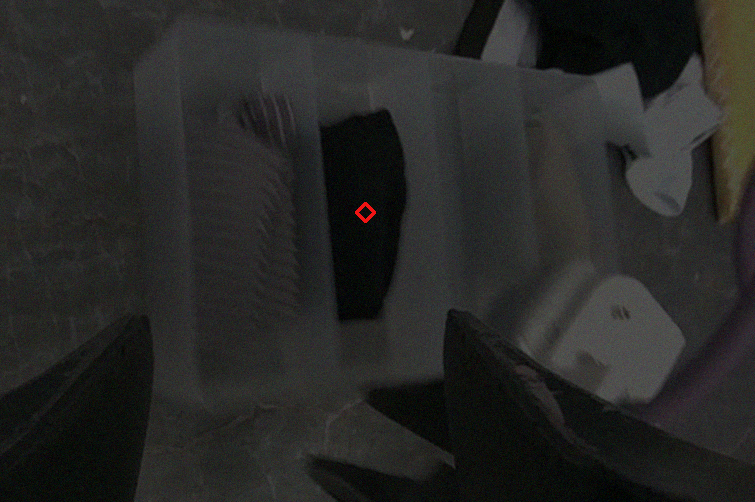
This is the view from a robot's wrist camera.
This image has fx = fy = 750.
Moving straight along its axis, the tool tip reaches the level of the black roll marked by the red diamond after 17 centimetres.
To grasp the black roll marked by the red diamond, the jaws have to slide right.
